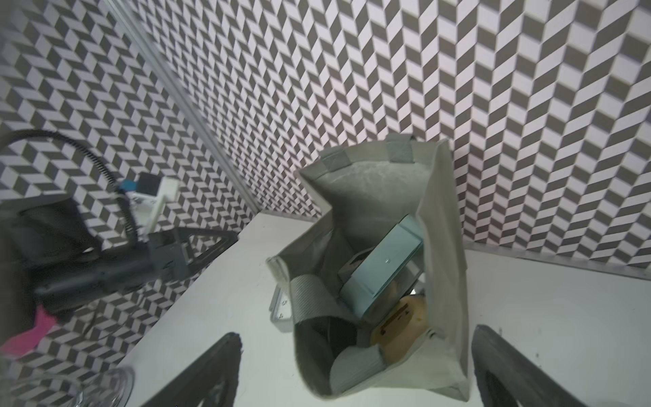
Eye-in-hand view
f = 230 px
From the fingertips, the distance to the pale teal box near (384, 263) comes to 19.7 centimeters.
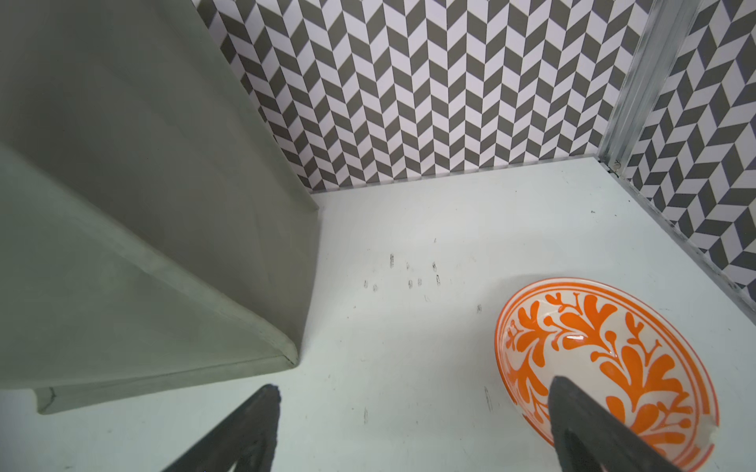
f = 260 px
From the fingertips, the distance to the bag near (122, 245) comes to 15.8 centimeters.
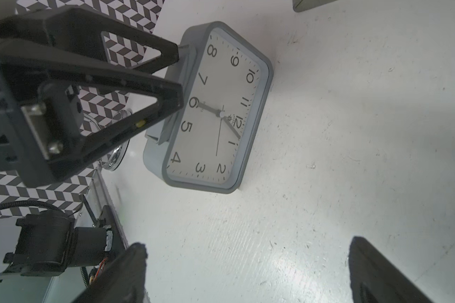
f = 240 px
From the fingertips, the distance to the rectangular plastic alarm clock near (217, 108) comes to 14.6 centimeters.
